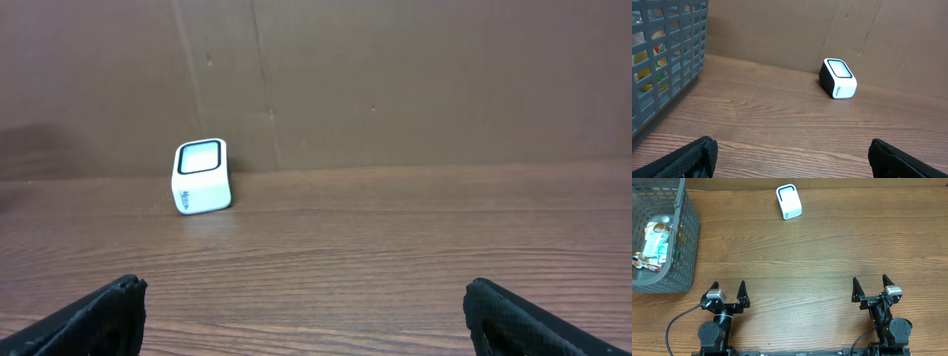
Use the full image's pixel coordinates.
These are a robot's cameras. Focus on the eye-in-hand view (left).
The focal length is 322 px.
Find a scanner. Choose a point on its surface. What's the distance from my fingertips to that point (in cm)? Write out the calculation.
Where the fingertips would meet: at (312, 294), depth ≈ 9.5 cm
Scanner: at (202, 178), depth ≈ 51.3 cm
Ahead = object depth - fingertip depth = 51.3 - 9.5 = 41.8 cm
Right of the fingertips ≈ -17.8 cm
Down from the fingertips ≈ -3.3 cm
Distance = √(ahead² + right² + down²) = √(41.8² + (-17.8)² + (-3.3)²) = 45.6 cm
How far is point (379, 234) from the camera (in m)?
0.432
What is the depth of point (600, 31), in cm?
48.4
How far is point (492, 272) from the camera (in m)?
0.346
